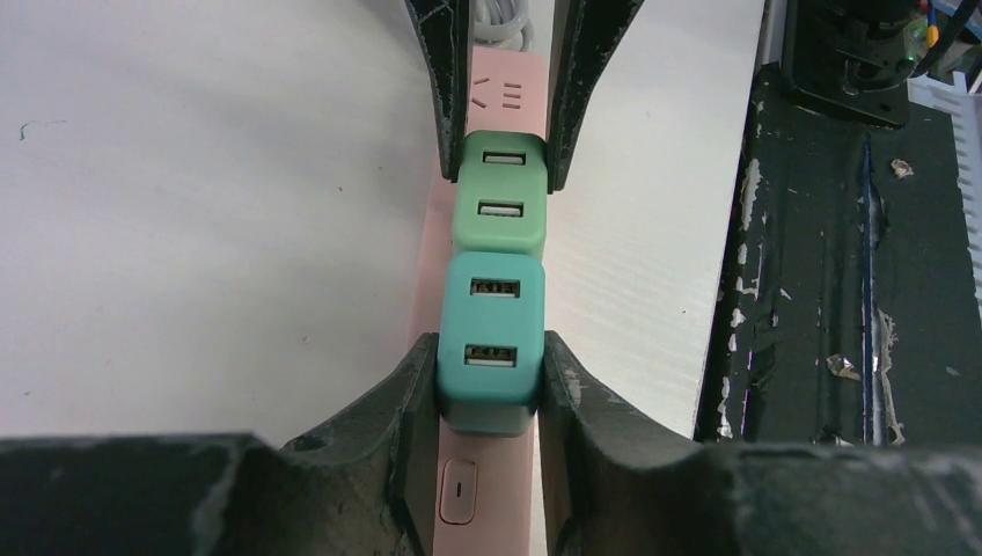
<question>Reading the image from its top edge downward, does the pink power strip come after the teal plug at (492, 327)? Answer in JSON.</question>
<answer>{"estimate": "yes"}</answer>
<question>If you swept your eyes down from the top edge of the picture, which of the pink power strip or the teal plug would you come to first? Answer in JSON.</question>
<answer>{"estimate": "the teal plug"}</answer>
